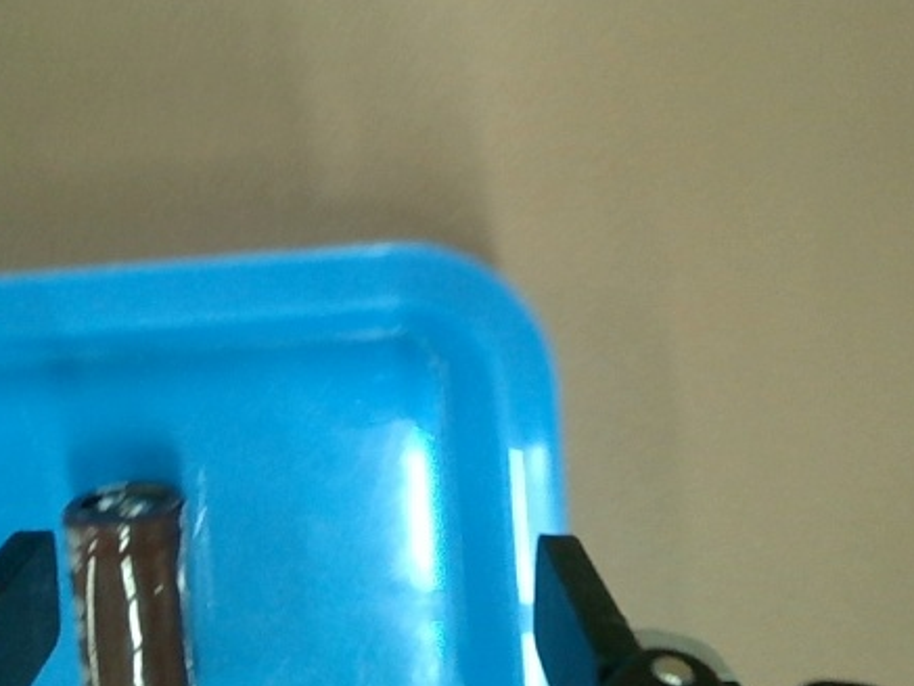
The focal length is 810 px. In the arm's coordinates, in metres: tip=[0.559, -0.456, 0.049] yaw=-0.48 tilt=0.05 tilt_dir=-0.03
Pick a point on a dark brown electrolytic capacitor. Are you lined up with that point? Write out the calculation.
Dark brown electrolytic capacitor: at (124, 530)
Where the gripper would land: (300, 493)
Error right in the picture ≈ -0.038 m
Error up in the picture ≈ 0.005 m, after correcting for the viewing angle (in raw pixels, the point is below the landing spot)
Picture right, in the arm's axes = (cos(yaw), sin(yaw)) = (cos(-0.48), sin(-0.48)) = (0.887, -0.462)
Picture up, in the arm's axes = (-sin(yaw), cos(yaw)) = (0.462, 0.887)
Move = error right · picture right + error up · picture up = -0.038 · (0.887, -0.462) + 0.005 · (0.462, 0.887) = (-0.031, 0.022) m
New position = tip + move = (0.559, -0.456) + (-0.031, 0.022) = (0.528, -0.434) m
Distance to move = √((-0.031)² + 0.022²) = 0.038 m
Lined up (within 0.02 m)? 0.038 ≥ 0.02, so no
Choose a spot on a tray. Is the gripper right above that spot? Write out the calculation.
Tray: at (348, 404)
Where the gripper would land: (300, 493)
Error right in the picture ≈ 0.013 m
Error up in the picture ≈ 0.024 m
Picture right, in the arm's axes = (cos(yaw), sin(yaw)) = (cos(-0.48), sin(-0.48)) = (0.887, -0.462)
Picture up, in the arm's axes = (-sin(yaw), cos(yaw)) = (0.462, 0.887)
Move = error right · picture right + error up · picture up = 0.013 · (0.887, -0.462) + 0.024 · (0.462, 0.887) = (0.023, 0.015) m
New position = tip + move = (0.559, -0.456) + (0.023, 0.015) = (0.582, -0.441) m
Distance to move = √(0.023² + 0.015²) = 0.027 m
Lined up (within 0.02 m)? 0.027 ≥ 0.02, so no
